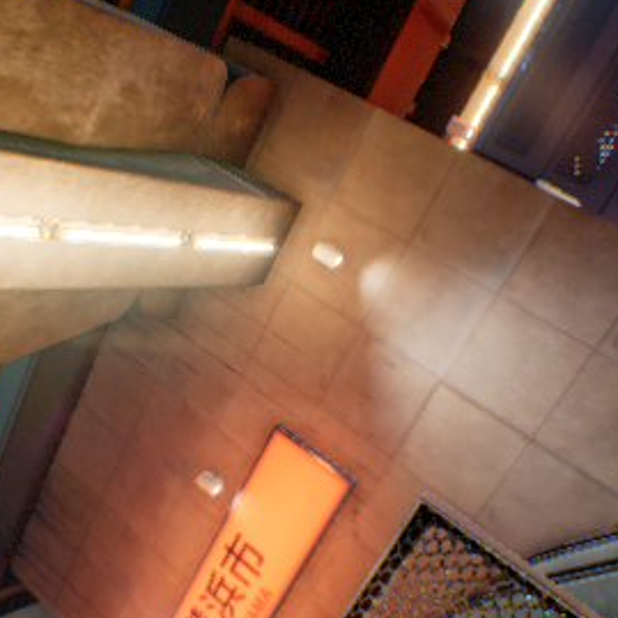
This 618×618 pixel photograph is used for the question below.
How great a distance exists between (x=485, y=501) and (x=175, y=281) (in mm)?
5601

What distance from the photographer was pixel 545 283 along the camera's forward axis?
10631 mm

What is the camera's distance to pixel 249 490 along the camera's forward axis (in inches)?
497

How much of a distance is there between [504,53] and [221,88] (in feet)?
37.0

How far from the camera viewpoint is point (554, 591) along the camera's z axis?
2220 mm

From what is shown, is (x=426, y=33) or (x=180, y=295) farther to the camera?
(x=426, y=33)

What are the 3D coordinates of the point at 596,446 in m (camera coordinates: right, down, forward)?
(3.85, 1.93, 10.39)

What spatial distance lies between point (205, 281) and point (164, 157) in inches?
74.0

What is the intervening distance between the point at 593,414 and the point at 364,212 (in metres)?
4.42

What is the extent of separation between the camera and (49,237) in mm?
7756

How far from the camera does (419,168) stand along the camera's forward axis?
11369 mm

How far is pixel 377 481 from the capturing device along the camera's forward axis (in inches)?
464

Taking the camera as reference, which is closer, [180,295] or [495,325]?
[495,325]

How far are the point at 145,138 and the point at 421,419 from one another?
19.0ft

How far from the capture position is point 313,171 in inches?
477

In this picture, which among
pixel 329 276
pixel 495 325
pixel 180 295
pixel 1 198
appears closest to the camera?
pixel 1 198

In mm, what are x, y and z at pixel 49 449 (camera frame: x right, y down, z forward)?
(-5663, 3061, 15212)

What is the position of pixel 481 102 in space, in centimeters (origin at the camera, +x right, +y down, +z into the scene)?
(444, -539, 2080)

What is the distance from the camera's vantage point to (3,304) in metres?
8.58

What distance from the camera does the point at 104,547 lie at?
1445cm

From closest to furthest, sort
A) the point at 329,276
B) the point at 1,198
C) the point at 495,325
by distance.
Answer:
the point at 1,198 → the point at 495,325 → the point at 329,276

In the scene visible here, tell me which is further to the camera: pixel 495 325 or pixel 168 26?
pixel 168 26

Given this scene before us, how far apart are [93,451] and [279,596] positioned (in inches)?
192
